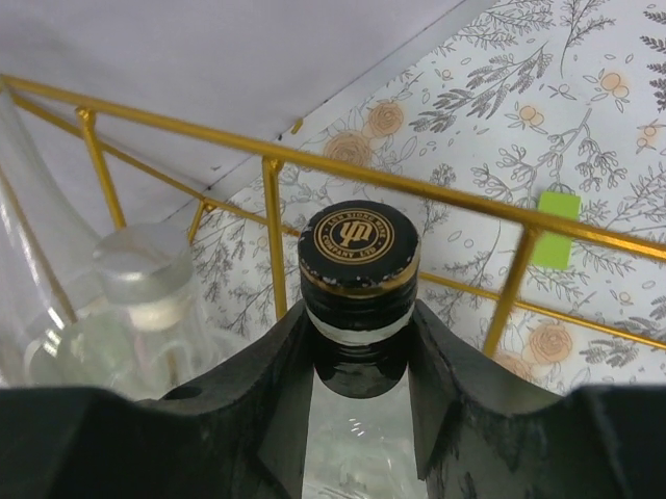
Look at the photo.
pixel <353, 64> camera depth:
13.8 inches
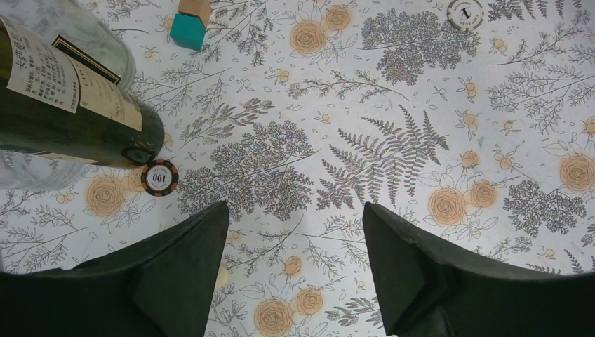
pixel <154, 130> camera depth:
11.7 inches
